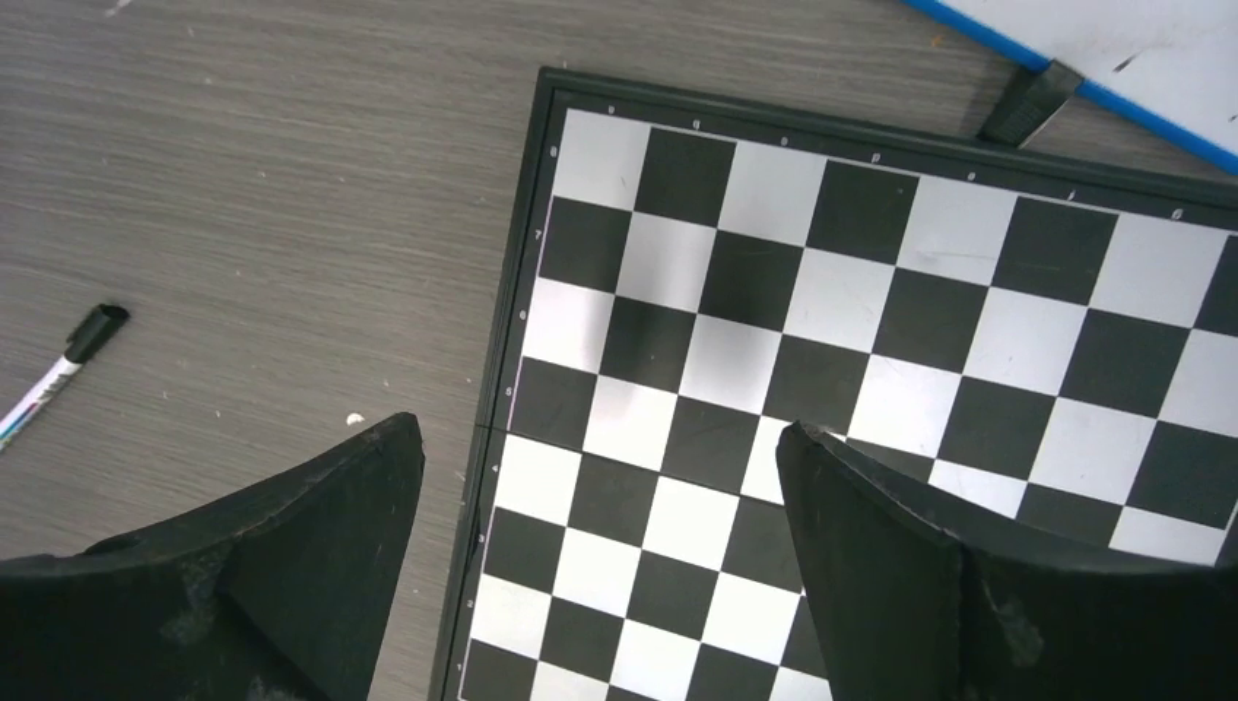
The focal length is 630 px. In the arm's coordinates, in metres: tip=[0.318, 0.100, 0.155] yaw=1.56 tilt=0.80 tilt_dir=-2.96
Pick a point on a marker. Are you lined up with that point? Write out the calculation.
Marker: pixel (105, 320)
Where the gripper would land if lowered straight down: (658, 374)
Gap right in the picture ~ -0.301 m
Gap up in the picture ~ 0.020 m
Picture right, in the arm's axes = (cos(yaw), sin(yaw)) = (cos(1.56), sin(1.56)) = (0.011, 1.000)
Picture up, in the arm's axes = (-sin(yaw), cos(yaw)) = (-1.000, 0.011)
Move = gap right * picture right + gap up * picture up = -0.301 * (0.011, 1.000) + 0.020 * (-1.000, 0.011) = (-0.023, -0.301) m
Target = tip + move = (0.318, 0.100) + (-0.023, -0.301) = (0.295, -0.201) m
Length of the move = sqrt((-0.023)**2 + (-0.301)**2) = 0.302 m
Lined up (within 0.02 m)? 0.302 >= 0.02, so no
